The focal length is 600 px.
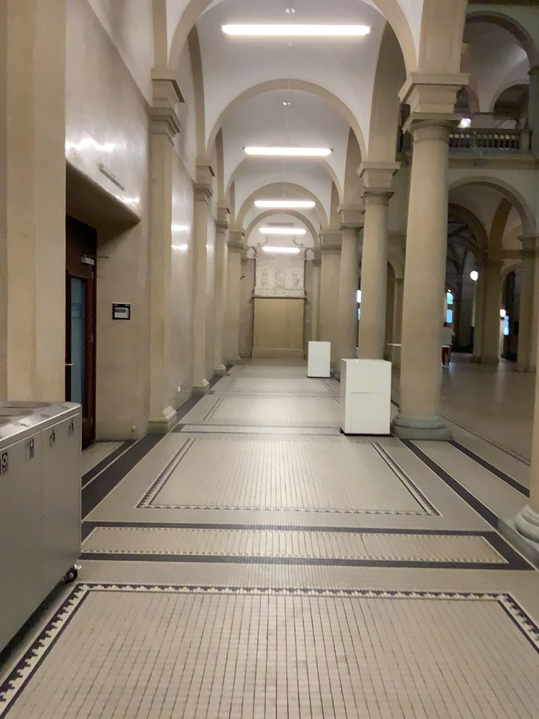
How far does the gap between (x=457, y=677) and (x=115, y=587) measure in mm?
1845

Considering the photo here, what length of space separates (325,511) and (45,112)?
347cm

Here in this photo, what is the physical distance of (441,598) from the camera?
3275 millimetres

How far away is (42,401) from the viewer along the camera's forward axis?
11.2ft

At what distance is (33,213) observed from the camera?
12.1ft

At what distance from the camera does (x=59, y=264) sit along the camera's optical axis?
3803 mm

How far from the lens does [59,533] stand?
10.7 ft

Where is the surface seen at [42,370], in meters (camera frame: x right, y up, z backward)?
(-1.47, -0.09, -3.83)

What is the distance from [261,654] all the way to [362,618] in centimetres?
62

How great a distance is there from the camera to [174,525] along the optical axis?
4.38m

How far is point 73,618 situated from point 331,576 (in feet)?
4.80

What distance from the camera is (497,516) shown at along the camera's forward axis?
457 centimetres

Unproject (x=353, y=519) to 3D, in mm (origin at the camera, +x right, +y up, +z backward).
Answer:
(632, -1233, -4543)

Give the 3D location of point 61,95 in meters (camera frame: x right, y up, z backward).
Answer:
(-1.40, 1.75, -3.99)

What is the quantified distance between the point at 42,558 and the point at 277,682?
127cm

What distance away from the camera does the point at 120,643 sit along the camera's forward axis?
2754 millimetres

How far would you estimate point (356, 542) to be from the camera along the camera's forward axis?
4.12 m
